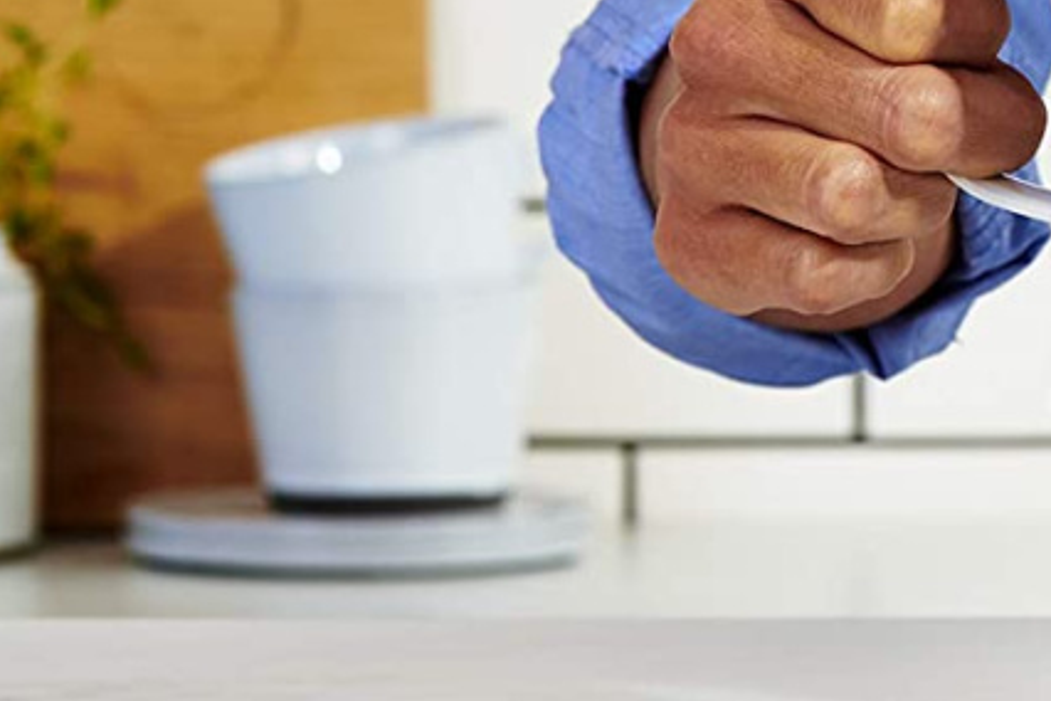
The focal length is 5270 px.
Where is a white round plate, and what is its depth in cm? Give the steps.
Pixel: (351, 541)
Edge pixels: (124, 536), (581, 541)
Apparent size = √((581 − 124)² + (541 − 536)²) = 457 px
Physical size ≈ 15.4 cm
Distance from the camera = focal length × physical size / apparent size = 5270 × 15.4 / 457 = 177.6 cm
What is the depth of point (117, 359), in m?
1.909
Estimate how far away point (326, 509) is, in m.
1.798
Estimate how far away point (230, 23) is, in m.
1.908
